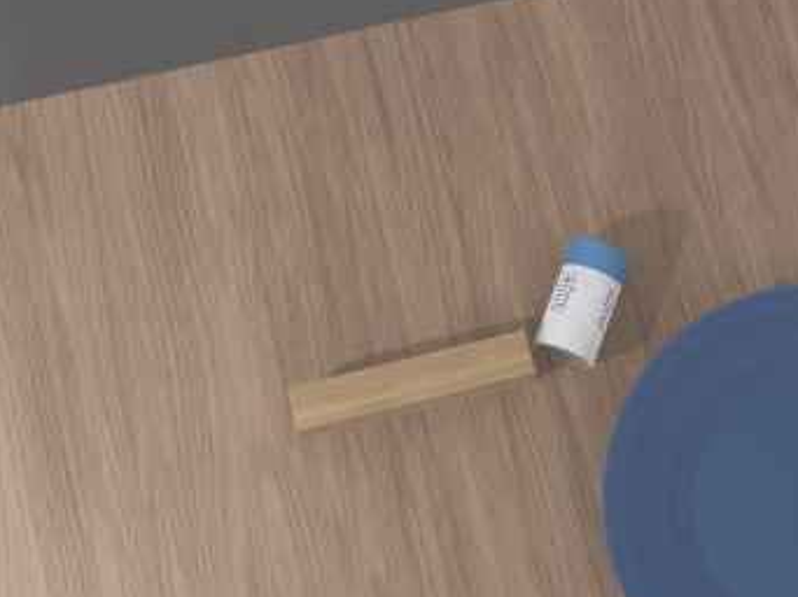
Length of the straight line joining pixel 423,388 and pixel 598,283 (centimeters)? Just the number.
10.7
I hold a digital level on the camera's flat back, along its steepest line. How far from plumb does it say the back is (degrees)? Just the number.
77
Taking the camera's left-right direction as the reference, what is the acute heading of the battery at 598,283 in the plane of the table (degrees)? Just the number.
68
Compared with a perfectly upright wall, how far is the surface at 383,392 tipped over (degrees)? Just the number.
89
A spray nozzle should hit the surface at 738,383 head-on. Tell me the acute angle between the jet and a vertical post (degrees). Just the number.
19
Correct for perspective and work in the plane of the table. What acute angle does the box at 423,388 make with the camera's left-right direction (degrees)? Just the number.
14
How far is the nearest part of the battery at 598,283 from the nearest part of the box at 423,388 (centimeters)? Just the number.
0.5
